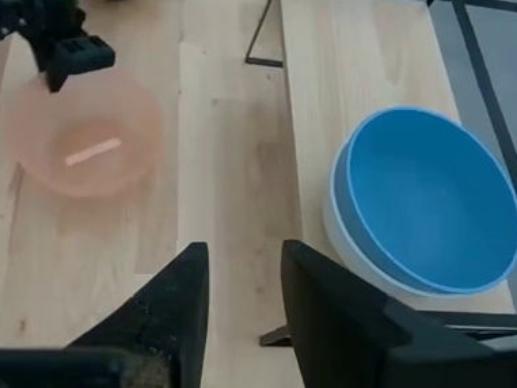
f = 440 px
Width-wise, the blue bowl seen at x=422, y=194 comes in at 148 millimeters.
